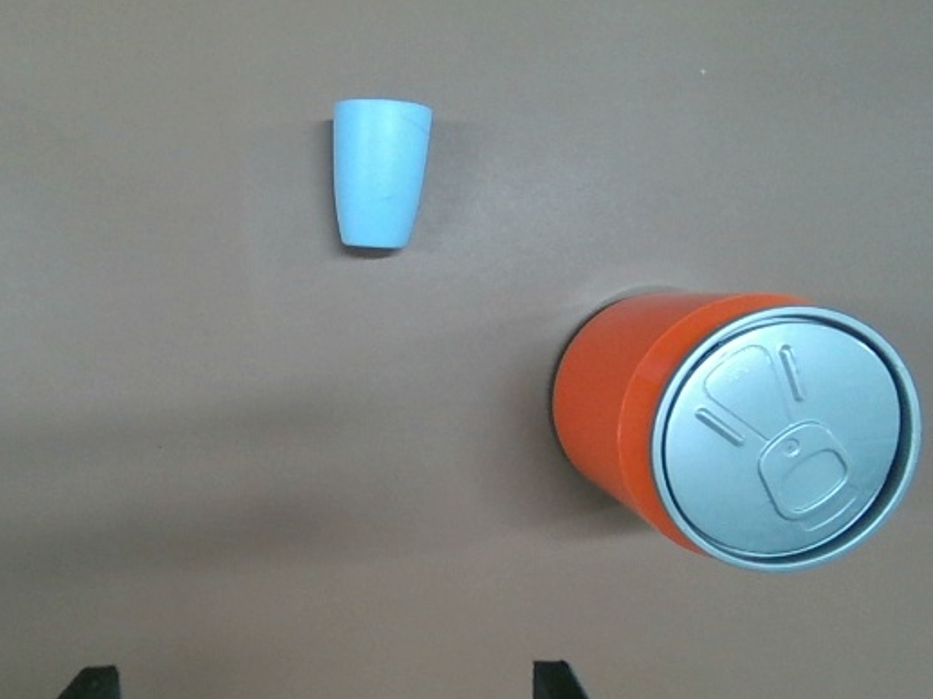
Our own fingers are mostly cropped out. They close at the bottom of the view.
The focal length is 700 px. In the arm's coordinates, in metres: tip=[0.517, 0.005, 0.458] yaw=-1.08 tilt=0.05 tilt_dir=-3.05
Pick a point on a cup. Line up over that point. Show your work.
Cup: pixel (379, 134)
Where the gripper would land: (366, 402)
Error right in the picture ≈ 0.015 m
Error up in the picture ≈ 0.212 m
Picture right, in the arm's axes = (cos(yaw), sin(yaw)) = (cos(-1.08), sin(-1.08)) = (0.471, -0.882)
Picture up, in the arm's axes = (-sin(yaw), cos(yaw)) = (0.882, 0.471)
Move = error right × picture right + error up × picture up = 0.015 × (0.471, -0.882) + 0.212 × (0.882, 0.471) = (0.194, 0.087) m
Target = tip + move = (0.517, 0.005) + (0.194, 0.087) = (0.711, 0.092) m
Length of the move = √(0.194² + 0.087²) = 0.213 m
Lined up before moving (within 0.02 m)? 0.213 ≥ 0.02, so no
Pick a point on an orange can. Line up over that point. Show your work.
Orange can: pixel (749, 419)
Where the gripper would land: (366, 402)
Error right in the picture ≈ 0.238 m
Error up in the picture ≈ 0.015 m, after correcting for the viewing angle (in raw pixels, the point is below the landing spot)
Picture right, in the arm's axes = (cos(yaw), sin(yaw)) = (cos(-1.08), sin(-1.08)) = (0.471, -0.882)
Picture up, in the arm's axes = (-sin(yaw), cos(yaw)) = (0.882, 0.471)
Move = error right × picture right + error up × picture up = 0.238 × (0.471, -0.882) + 0.015 × (0.882, 0.471) = (0.125, -0.203) m
Target = tip + move = (0.517, 0.005) + (0.125, -0.203) = (0.642, -0.198) m
Length of the move = √(0.125² + (-0.203)²) = 0.238 m
Lined up before moving (within 0.02 m)? 0.238 ≥ 0.02, so no
